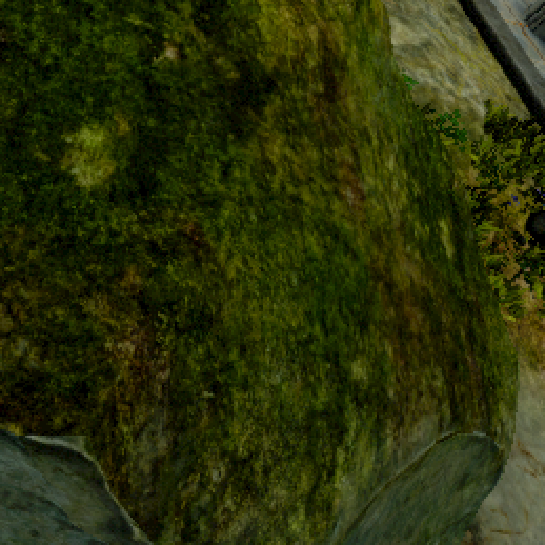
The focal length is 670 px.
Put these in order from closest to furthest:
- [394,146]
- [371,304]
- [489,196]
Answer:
[371,304], [394,146], [489,196]

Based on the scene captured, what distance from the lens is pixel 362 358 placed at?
3252mm

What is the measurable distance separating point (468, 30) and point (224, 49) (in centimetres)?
1111

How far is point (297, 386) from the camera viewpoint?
286 cm

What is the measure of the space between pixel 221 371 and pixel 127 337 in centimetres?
44

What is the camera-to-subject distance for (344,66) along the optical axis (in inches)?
137

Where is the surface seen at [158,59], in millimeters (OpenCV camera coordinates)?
(-482, -895, 2702)

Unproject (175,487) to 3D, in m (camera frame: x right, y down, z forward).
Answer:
(-0.36, 0.74, 2.44)

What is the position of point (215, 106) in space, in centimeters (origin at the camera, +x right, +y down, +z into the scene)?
(-25, -71, 276)

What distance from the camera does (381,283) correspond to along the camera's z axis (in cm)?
348

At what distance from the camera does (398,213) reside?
3.85 metres

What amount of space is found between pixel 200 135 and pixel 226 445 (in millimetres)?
1203

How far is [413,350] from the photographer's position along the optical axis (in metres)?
3.73

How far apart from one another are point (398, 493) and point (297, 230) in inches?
70.2

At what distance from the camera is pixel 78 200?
2.38 meters

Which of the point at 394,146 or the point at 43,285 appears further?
the point at 394,146

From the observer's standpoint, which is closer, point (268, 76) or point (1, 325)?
point (1, 325)

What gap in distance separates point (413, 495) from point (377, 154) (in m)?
1.97

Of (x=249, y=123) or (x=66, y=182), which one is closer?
(x=66, y=182)

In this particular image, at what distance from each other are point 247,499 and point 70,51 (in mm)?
1914

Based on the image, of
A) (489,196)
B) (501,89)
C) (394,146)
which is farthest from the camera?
(501,89)

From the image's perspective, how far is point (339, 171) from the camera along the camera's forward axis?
128 inches

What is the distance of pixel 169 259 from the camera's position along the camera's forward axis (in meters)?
2.40
